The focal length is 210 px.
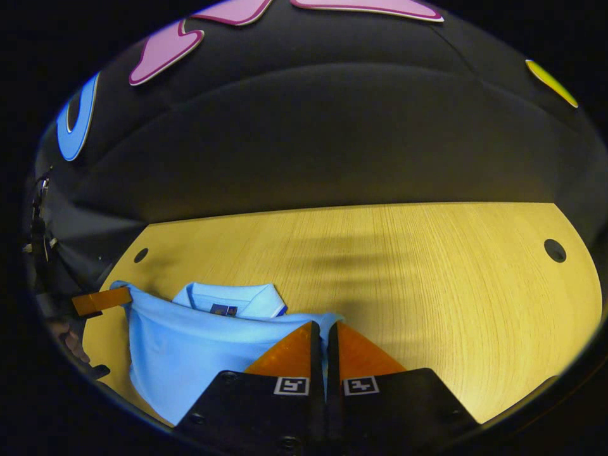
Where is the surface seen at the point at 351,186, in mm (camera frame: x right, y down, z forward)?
(65, -66, 274)

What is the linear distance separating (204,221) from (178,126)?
0.238 m

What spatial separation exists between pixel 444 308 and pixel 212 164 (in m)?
0.346

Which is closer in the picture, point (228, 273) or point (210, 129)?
point (210, 129)

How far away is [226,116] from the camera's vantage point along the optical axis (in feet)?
0.638

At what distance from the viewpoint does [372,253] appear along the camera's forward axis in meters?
0.228

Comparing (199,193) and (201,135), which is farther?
(199,193)

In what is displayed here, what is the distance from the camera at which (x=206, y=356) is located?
154 millimetres

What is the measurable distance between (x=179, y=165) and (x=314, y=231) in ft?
0.797

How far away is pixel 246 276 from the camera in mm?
250

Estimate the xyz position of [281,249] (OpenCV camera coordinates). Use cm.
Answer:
(-3.1, 3.3, 27.5)

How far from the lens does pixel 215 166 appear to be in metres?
0.265

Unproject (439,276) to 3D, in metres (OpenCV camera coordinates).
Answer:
(0.142, 0.058, 0.174)

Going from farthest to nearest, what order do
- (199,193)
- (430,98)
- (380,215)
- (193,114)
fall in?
(199,193)
(380,215)
(193,114)
(430,98)

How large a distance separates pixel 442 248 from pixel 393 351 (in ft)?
0.484

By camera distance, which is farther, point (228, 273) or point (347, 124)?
point (228, 273)

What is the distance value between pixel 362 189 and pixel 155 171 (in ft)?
1.142

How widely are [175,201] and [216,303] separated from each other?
9.98 inches

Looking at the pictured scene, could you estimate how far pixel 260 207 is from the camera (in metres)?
0.342

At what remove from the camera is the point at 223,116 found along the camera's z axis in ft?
0.635

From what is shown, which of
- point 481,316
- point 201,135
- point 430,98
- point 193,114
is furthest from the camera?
point 201,135

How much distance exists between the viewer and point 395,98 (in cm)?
15.3

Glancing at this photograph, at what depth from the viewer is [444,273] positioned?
0.174 meters
